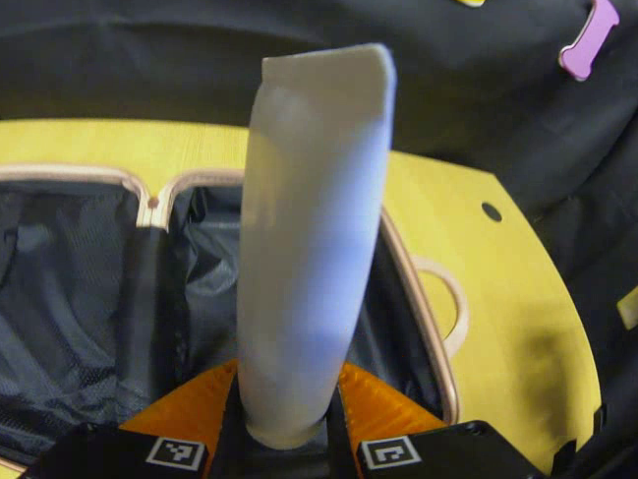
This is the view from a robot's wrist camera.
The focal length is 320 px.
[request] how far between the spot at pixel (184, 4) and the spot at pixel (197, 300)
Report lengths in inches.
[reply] 14.2 inches.
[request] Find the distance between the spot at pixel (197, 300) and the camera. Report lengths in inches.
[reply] 9.4 inches.
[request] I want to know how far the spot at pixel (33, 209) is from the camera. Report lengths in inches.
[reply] 7.1 inches.
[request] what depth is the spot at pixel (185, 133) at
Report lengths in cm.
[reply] 37.8 centimetres.
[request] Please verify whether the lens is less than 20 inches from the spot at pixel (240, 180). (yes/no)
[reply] Yes.
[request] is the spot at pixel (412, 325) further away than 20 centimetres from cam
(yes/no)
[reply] Yes.
